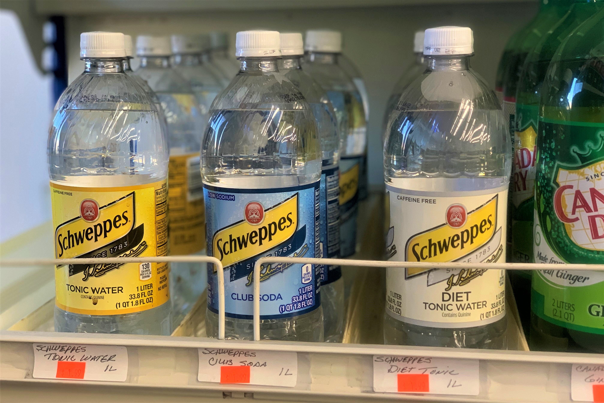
Report the point-to-point distance between the white and silver bottle label located at (x=446, y=243) and the white bottle cap located at (x=449, y=40). (Unit: cm) Roughly is fine. Answer: 13 cm
What's the camera's distance to the spot at pixel (x=138, y=303)? (Unit: cm) Roughly is fine. Answer: 59 cm
The white bottle cap located at (x=449, y=40) is how far from the camera? (Unit: cm) Roughly is fine. Answer: 56 cm
From this vantage point, how far off is the white and silver bottle label located at (x=446, y=243)? (Unit: cm) Roughly is fine. Answer: 56 cm
